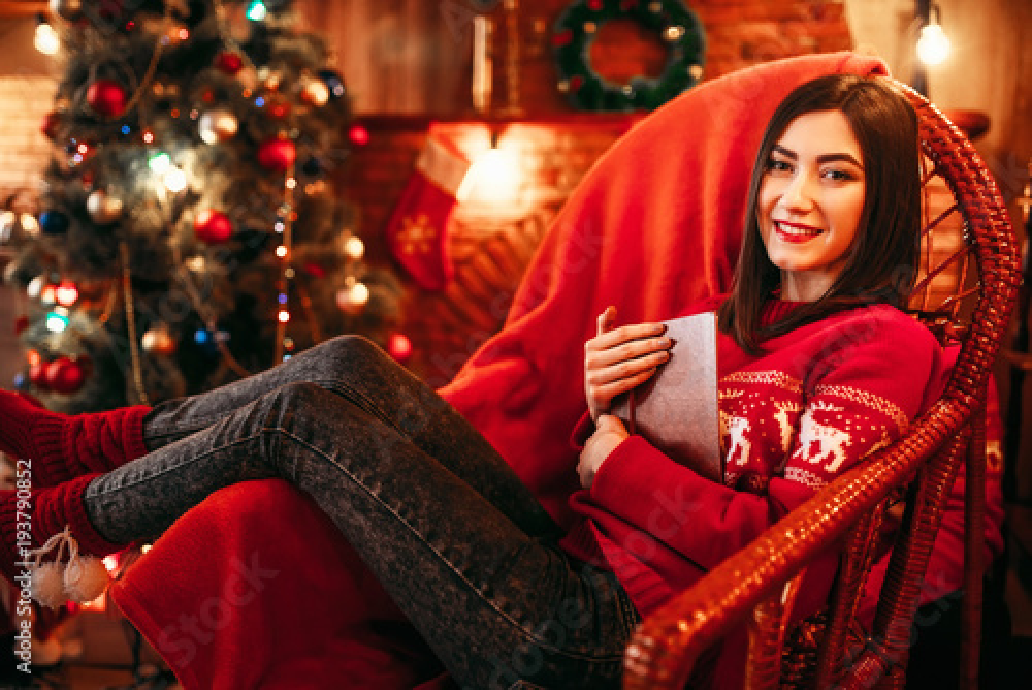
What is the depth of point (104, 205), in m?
2.234
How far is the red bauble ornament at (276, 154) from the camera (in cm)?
239.1
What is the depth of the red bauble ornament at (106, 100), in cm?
218.6
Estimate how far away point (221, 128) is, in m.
2.262
